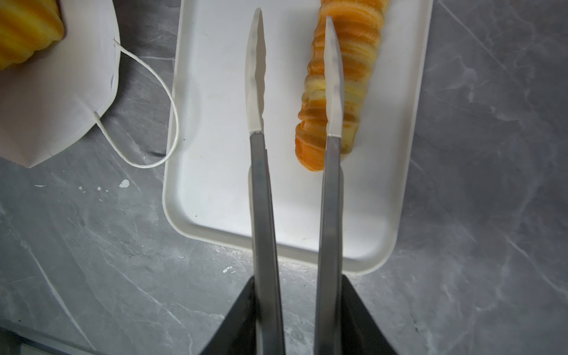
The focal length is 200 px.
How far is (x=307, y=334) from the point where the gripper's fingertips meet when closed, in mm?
136

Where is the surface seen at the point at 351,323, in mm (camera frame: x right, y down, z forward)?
(17, 44, 62)

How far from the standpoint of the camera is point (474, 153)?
0.16m

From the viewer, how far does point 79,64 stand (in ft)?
0.75

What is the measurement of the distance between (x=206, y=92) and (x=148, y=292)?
0.21 metres

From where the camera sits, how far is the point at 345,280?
0.258 feet

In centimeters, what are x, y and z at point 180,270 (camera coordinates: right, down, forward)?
(-12.5, 10.0, 21.3)

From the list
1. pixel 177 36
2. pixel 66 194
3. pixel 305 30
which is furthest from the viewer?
pixel 66 194

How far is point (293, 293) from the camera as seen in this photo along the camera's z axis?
192mm

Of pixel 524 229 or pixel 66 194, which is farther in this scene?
pixel 66 194

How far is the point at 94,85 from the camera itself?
0.23m

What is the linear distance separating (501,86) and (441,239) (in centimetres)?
12.6

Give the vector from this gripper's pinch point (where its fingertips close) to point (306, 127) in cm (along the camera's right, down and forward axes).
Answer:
(0.9, -8.4, 6.7)

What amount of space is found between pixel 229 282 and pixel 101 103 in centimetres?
23.7

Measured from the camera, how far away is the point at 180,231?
0.20m

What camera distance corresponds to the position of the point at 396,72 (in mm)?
169

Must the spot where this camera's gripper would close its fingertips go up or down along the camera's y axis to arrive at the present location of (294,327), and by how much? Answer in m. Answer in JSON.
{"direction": "down", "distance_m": 0.091}

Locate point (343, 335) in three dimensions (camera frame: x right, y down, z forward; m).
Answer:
(0.015, 0.051, 0.065)

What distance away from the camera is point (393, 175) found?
0.17 m

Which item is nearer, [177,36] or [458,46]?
[458,46]

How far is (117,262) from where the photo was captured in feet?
0.75

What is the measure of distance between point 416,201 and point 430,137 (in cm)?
5.3

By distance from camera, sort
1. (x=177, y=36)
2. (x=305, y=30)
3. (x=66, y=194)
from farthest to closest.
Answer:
1. (x=66, y=194)
2. (x=177, y=36)
3. (x=305, y=30)

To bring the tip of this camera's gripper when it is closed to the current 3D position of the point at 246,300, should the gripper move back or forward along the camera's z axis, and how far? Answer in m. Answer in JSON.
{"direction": "back", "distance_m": 0.020}

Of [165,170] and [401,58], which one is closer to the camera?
[401,58]

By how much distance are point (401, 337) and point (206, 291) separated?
19.0 centimetres

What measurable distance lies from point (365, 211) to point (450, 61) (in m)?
0.14
